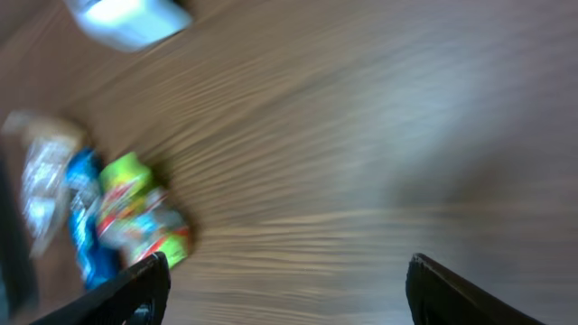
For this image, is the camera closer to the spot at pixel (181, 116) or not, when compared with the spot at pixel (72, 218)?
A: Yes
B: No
A: Yes
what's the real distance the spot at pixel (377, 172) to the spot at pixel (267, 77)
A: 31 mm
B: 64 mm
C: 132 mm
C: 132 mm
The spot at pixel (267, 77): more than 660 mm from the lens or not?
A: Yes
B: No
B: No
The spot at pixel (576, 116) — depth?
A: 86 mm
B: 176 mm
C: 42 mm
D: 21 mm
B: 176 mm
